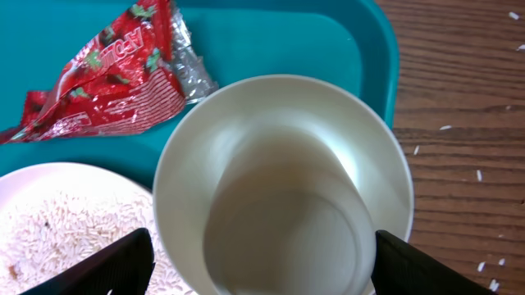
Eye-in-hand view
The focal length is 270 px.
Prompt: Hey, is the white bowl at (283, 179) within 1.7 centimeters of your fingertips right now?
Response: no

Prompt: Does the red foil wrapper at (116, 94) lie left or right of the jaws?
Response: left

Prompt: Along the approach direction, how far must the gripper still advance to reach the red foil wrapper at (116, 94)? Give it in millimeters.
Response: about 69 millimeters

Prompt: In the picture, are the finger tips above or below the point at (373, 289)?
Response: above

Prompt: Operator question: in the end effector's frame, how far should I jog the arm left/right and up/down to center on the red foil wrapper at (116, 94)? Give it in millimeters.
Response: left by 78 millimeters / up by 37 millimeters

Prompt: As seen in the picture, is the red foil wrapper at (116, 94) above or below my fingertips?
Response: above

